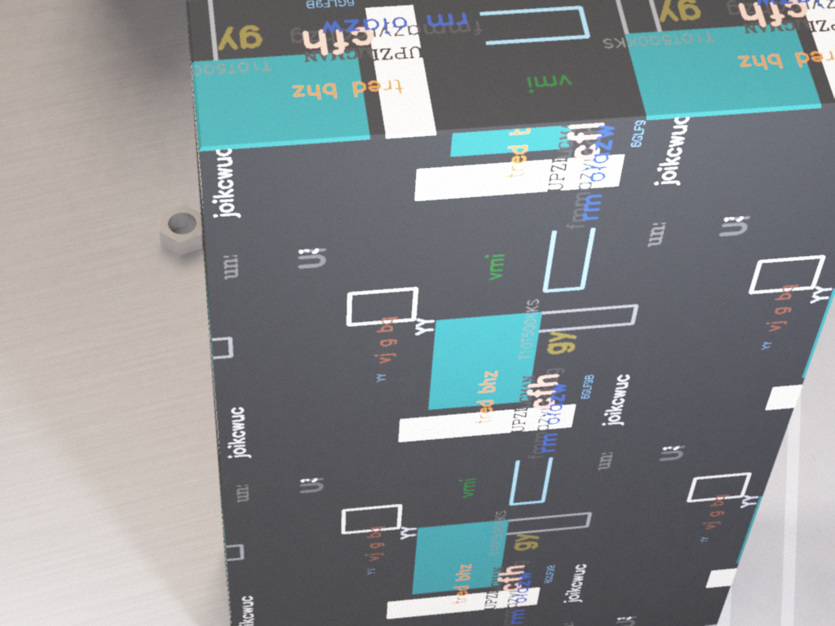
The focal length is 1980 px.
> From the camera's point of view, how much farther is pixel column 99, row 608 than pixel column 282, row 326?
approx. 7.8 inches
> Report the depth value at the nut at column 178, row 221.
approx. 35.9 inches
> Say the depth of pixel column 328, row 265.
approx. 22.8 inches
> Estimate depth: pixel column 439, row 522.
approx. 27.9 inches
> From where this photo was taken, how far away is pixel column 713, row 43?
approx. 22.1 inches
